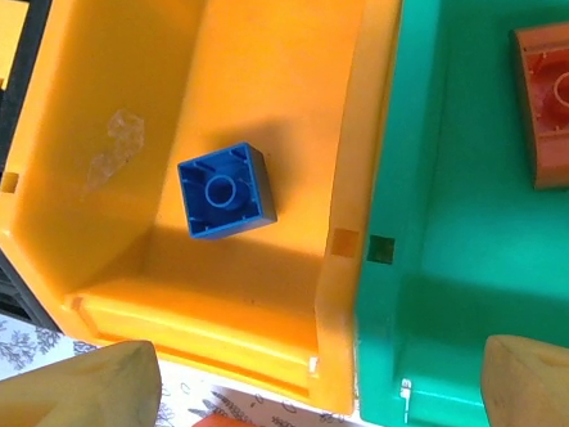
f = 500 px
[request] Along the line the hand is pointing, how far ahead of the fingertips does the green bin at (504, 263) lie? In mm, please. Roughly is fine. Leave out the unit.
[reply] 88
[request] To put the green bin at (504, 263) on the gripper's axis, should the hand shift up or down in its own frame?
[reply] down
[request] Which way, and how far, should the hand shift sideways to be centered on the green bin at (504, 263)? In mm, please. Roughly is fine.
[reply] 72 right
